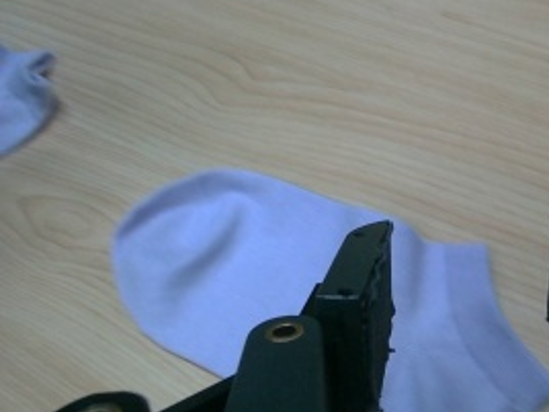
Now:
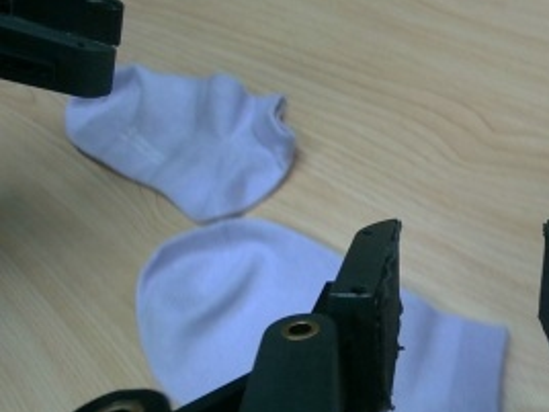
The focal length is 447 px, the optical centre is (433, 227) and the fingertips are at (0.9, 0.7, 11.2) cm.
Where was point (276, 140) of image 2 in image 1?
[29, 91]
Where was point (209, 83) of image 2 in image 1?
out of view
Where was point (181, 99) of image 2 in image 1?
out of view
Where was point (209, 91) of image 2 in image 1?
out of view
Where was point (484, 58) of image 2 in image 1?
[260, 17]
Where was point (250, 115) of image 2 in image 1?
[9, 70]
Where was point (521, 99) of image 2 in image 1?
[284, 51]
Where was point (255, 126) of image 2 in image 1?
[10, 79]
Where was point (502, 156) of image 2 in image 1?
[257, 99]
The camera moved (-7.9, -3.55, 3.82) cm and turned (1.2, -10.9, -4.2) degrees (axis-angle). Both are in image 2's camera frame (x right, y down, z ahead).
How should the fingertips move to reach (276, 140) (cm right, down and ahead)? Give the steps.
Same point in image 1: (29, 91)
Lens distortion: small
With the camera's turn undone = (29, 91) rotated by (-1.2, 10.9, 4.2) degrees = (173, 96)
Shift in x = 173 − 276 = -103 px
Pixels from centre = 173 − 433 = -260 px
Depth = (focal length × move right − pixels from centre × move ahead) ÷ shift = (447 × (-7.9) − (-260) × 3.82) ÷ (-103) = (-3531.3 − (-993.2)) ÷ (-103) = -2538.1 ÷ (-103) = 24.6 cm
Right of the camera = (x − centre x) × depth ÷ focal length = (276 − 433) × 24.6 ÷ 447 = -8.6 cm
Down from the camera = (y − centre y) × depth ÷ focal length = (140 − 227) × 24.6 ÷ 447 = -4.8 cm
From the fingertips = (right, down, depth) − fingertips = (-8.6, -4.8, 24.6) − (0.9, 0.7, 11.2) = (-9.5, -5.5, 13.4) cm
Between the fingers? no
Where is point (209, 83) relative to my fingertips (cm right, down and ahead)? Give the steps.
Same point in image 1: out of view, so can't triangulate
Estimated depth ≈ 27.0 cm
Right of the camera = (x − centre x) × depth ÷ focal length = (209 − 433) × 27.0 ÷ 447 = -13.5 cm
Down from the camera = (y − centre y) × depth ÷ focal length = (83 − 227) × 27.0 ÷ 447 = -8.7 cm
From the fingertips = (right, down, depth) − fingertips = (-13.5, -8.7, 27.0) − (0.9, 0.7, 11.2) = (-14.4, -9.4, 15.8) cm
Between the fingers? no
